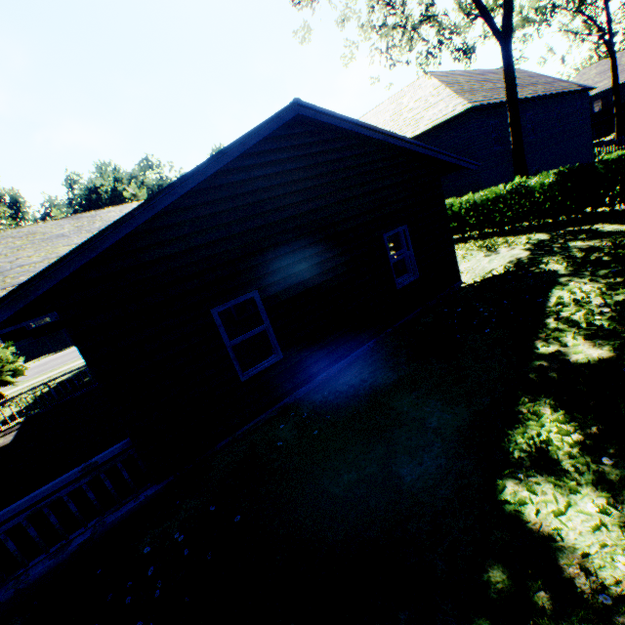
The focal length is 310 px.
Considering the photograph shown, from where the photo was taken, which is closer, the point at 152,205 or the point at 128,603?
the point at 128,603

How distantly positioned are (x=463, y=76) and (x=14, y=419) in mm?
36446

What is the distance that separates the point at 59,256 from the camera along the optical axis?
597 centimetres

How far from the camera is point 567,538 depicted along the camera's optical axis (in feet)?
8.56

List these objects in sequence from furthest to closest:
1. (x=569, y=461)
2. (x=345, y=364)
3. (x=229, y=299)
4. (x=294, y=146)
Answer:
(x=345, y=364) → (x=294, y=146) → (x=229, y=299) → (x=569, y=461)

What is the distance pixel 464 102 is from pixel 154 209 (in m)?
19.7

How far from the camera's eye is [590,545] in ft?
8.23

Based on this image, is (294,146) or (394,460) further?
(294,146)

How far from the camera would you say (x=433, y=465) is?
12.1 feet

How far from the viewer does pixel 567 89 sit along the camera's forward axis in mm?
24875

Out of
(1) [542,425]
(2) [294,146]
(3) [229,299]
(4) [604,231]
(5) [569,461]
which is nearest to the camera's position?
(5) [569,461]

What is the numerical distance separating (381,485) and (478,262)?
33.0 feet

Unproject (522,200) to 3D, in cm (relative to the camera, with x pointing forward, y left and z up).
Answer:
(1336, -900, 478)

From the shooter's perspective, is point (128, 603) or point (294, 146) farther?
point (294, 146)

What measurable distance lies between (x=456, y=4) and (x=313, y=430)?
738 inches

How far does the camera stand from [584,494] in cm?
281

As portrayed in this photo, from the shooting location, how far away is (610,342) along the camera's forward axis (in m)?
4.59

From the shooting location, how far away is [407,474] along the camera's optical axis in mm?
3703

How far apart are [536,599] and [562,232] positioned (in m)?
11.7

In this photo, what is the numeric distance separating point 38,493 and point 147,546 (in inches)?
75.4

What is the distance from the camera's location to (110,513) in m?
5.19

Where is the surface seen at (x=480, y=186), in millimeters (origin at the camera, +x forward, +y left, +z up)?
(18422, -9931, 7455)

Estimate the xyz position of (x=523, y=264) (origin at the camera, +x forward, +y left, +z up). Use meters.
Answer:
(9.12, -6.17, 1.41)
